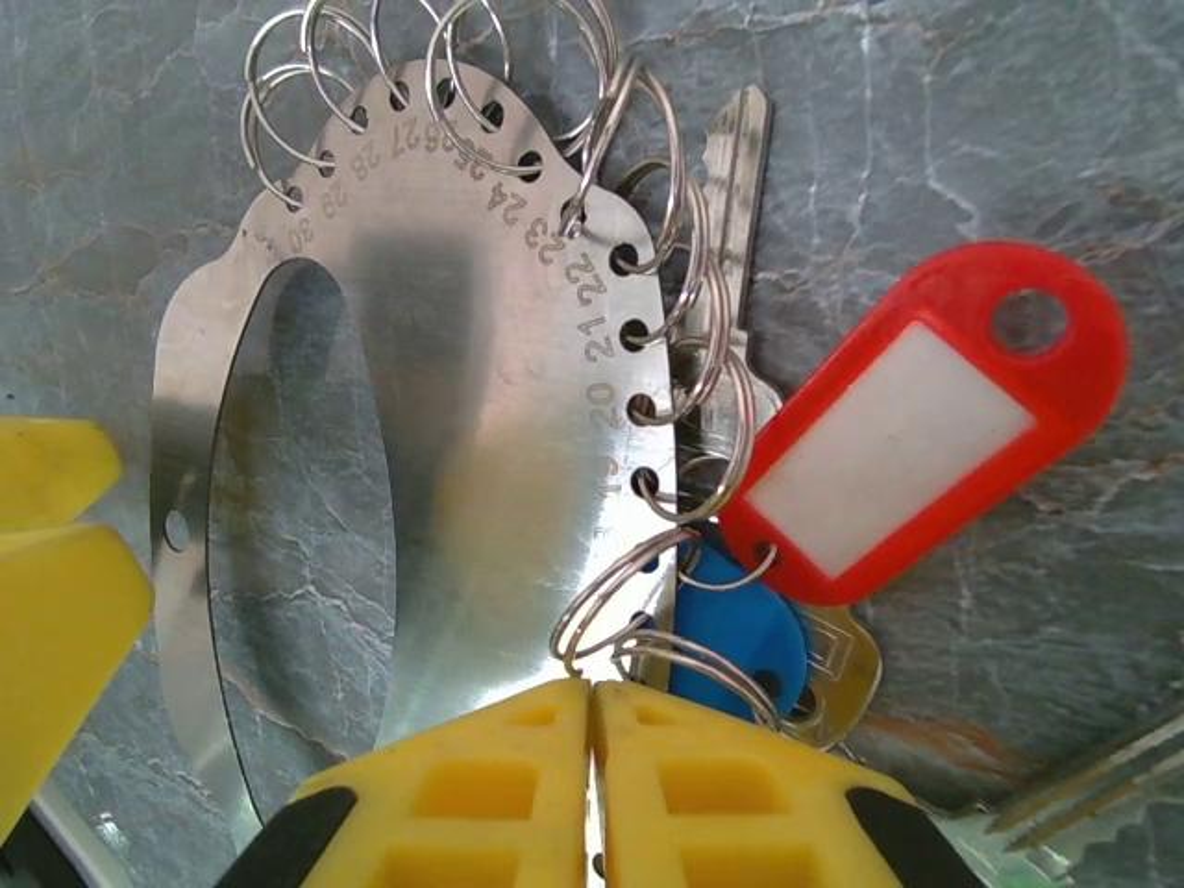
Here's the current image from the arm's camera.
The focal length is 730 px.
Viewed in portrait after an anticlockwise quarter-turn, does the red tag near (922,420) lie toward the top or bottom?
top
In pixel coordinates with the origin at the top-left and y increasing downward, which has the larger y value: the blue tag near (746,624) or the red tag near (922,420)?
the blue tag
